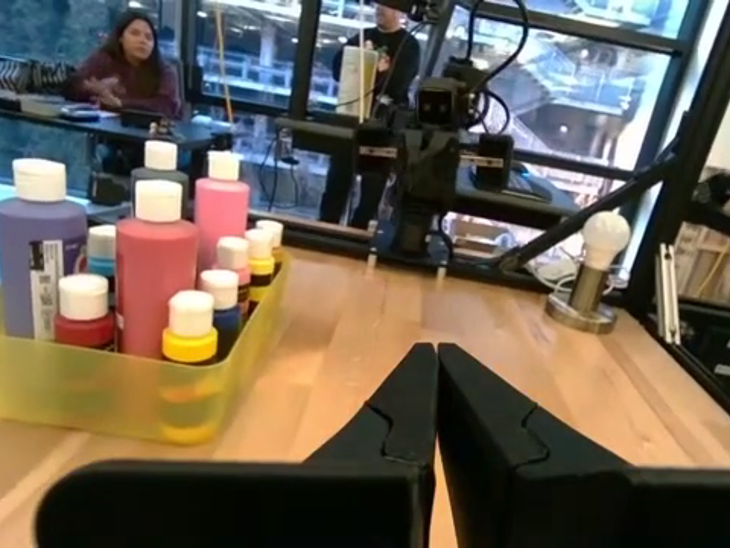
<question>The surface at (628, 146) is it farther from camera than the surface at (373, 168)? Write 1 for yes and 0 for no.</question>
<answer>1</answer>
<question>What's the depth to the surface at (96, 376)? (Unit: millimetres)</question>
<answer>308</answer>
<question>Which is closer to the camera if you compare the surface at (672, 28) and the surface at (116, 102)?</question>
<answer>surface at (116, 102)</answer>
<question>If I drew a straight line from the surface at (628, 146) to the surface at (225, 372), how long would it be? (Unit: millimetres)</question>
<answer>3853</answer>
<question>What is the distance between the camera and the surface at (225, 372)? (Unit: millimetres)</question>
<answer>323</answer>
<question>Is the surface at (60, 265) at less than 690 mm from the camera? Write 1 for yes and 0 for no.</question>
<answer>1</answer>
